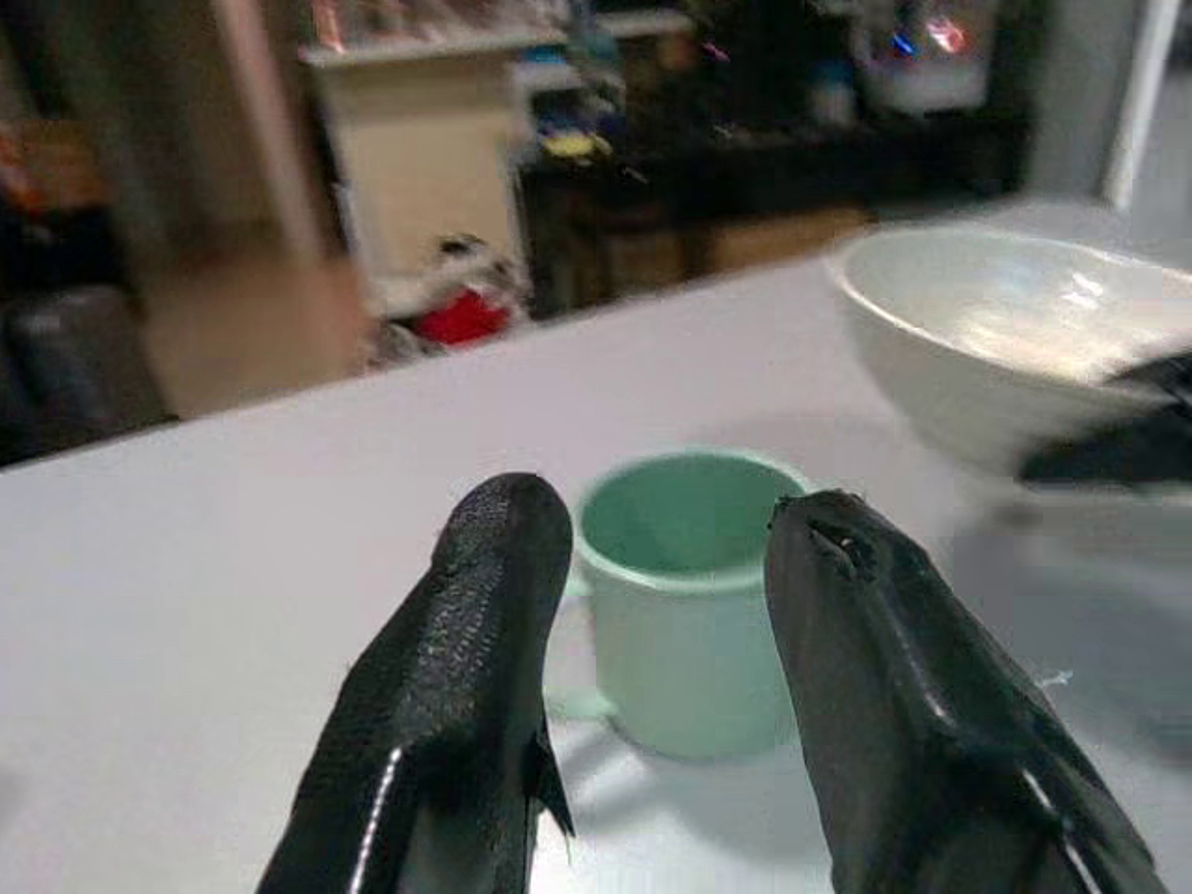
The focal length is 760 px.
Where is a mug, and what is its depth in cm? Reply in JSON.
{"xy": [690, 598], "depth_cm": 23.5}
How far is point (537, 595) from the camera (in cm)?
7.6
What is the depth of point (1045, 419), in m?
0.239
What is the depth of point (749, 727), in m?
0.269
